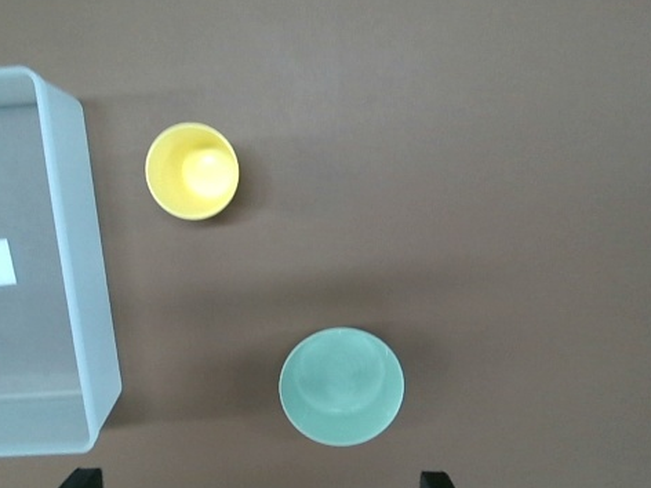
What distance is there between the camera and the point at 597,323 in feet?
1.838

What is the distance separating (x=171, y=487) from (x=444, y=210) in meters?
0.416

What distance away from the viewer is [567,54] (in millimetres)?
523

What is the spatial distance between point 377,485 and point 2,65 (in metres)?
0.572

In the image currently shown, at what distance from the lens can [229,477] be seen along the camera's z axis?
1.856ft

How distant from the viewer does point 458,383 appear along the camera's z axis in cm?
56.3

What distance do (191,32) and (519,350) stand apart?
1.488 feet

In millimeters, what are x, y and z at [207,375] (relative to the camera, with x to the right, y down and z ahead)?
(-124, 139, 549)

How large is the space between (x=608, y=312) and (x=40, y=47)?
2.027 ft

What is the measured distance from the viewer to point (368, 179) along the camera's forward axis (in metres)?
0.530

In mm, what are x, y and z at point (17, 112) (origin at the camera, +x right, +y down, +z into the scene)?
(-296, -126, 503)

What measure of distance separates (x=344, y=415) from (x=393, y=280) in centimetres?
15.0

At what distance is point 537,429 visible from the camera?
57.4cm

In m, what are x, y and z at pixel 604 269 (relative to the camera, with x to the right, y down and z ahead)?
(0.282, 0.027, 0.553)

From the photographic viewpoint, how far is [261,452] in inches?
22.19

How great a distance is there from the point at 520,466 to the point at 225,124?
1.566ft

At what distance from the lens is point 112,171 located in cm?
51.6

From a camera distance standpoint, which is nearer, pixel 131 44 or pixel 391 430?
pixel 131 44

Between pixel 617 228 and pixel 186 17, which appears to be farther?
pixel 617 228

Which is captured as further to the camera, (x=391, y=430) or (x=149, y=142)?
(x=391, y=430)

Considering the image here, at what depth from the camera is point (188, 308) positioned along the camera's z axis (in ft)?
1.766
